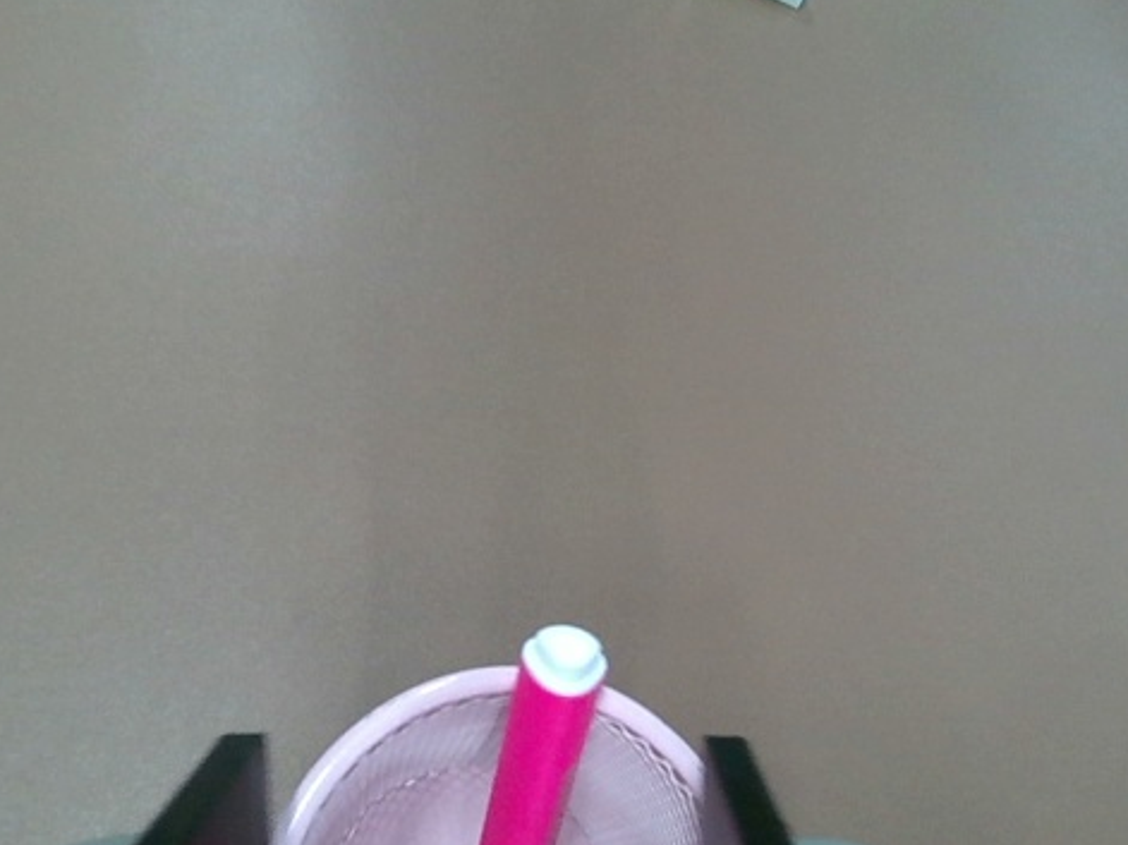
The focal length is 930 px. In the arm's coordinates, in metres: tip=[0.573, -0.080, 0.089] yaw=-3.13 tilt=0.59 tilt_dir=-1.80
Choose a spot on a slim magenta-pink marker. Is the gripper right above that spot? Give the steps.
Slim magenta-pink marker: pixel (528, 817)
Going straight down, the gripper lands at: (459, 807)
Offset right in the image ≈ 0.010 m
Offset up in the image ≈ -0.006 m
Image right, in the arm's axes = (cos(yaw), sin(yaw)) = (cos(-3.13), sin(-3.13)) = (-1.000, -0.012)
Image up, in the arm's axes = (-sin(yaw), cos(yaw)) = (0.012, -1.000)
Move = offset right × image right + offset up × image up = 0.010 × (-1.000, -0.012) + (-0.006) × (0.012, -1.000) = (-0.010, 0.006) m
New position = tip + move = (0.573, -0.080) + (-0.010, 0.006) = (0.563, -0.074) m
Length of the move = √((-0.010)² + 0.006²) = 0.012 m
Lined up (within 0.02 m)? 0.012 < 0.02, so yes
